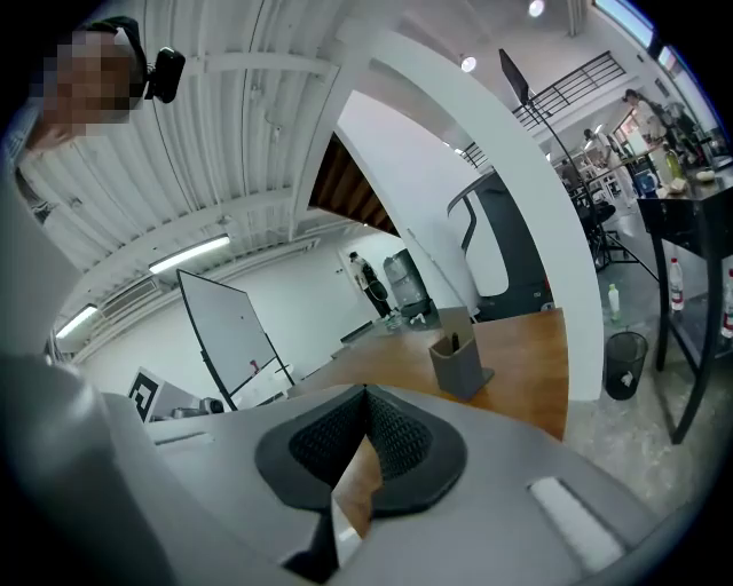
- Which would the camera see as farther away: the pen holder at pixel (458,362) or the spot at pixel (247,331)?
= spot at pixel (247,331)
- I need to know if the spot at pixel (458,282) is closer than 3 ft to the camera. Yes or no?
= No
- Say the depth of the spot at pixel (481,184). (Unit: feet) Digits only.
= 3.0
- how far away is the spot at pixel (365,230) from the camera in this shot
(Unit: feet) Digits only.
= 15.2
